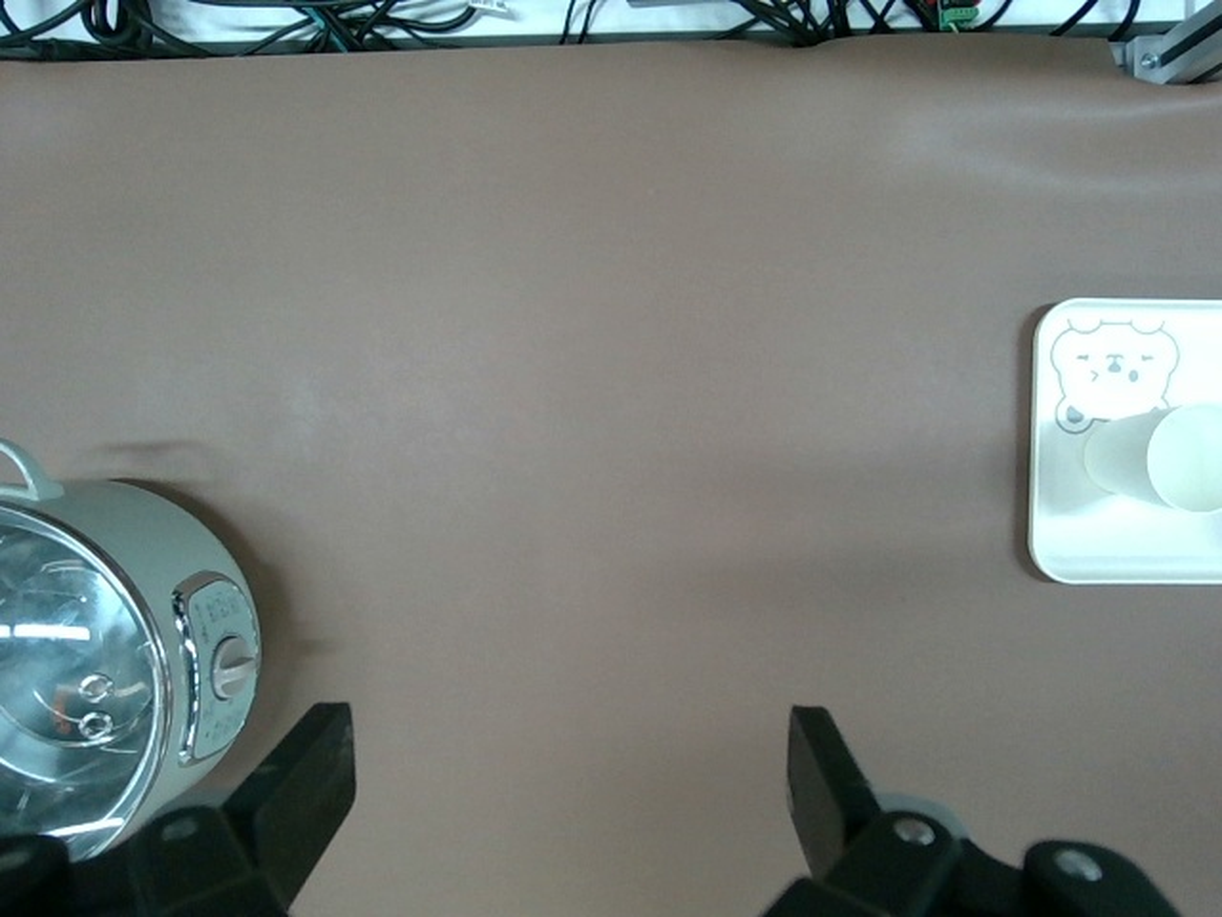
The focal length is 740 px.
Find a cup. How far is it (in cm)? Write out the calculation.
Pixel: (1165, 461)
Opposite edges: (1153, 411), (1153, 503)
Span in pixels = 503 - 411 = 92 px
Actual span ~ 6.4 cm
Distance = focal length * actual span / span in pixels = 740 * 6.4 / 92 = 51.5 cm
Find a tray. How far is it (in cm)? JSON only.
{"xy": [1146, 545], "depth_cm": 57.8}
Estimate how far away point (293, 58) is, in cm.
55.9
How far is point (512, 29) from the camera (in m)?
0.566
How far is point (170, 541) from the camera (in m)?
0.491
